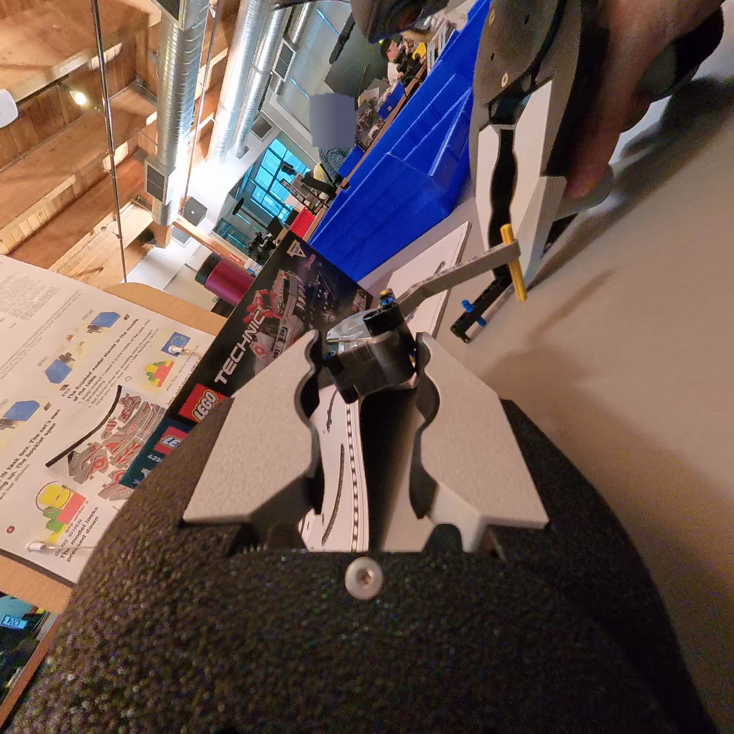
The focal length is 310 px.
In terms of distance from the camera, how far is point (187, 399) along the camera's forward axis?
25.5cm

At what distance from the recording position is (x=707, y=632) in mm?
82

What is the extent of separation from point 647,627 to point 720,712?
0.215 ft

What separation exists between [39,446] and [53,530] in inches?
3.61

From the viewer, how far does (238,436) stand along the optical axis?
81 millimetres

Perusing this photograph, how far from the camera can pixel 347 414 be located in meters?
0.22

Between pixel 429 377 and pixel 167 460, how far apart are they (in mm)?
77

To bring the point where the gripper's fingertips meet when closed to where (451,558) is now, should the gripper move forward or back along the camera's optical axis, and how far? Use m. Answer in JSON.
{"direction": "back", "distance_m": 0.100}

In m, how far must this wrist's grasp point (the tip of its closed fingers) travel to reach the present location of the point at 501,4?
0.20

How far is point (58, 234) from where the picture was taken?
14.192 feet

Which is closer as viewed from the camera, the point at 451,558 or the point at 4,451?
the point at 451,558

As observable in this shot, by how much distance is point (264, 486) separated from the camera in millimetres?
68

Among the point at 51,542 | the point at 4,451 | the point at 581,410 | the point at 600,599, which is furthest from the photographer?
the point at 4,451

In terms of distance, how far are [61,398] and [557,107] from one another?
0.52 m

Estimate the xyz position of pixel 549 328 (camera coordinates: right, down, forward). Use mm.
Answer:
(103, -22, 173)

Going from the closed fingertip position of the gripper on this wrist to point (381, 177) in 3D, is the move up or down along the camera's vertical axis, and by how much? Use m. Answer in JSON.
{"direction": "up", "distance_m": 0.204}

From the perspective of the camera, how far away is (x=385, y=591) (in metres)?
0.05

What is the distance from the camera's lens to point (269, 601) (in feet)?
0.15

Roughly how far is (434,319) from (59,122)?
17.938ft

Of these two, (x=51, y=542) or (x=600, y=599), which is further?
(x=51, y=542)

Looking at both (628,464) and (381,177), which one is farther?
(381,177)

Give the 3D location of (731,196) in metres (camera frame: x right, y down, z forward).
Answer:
(0.159, -0.074, 0.134)

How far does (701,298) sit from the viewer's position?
0.404ft

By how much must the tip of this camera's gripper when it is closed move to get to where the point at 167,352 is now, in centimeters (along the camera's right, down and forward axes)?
(-25.7, -0.5, 24.4)

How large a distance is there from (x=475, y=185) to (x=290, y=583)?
0.831ft

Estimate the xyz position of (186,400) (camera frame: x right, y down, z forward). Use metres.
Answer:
(-0.149, 0.028, 0.255)

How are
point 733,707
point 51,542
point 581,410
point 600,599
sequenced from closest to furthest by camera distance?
point 600,599
point 733,707
point 581,410
point 51,542
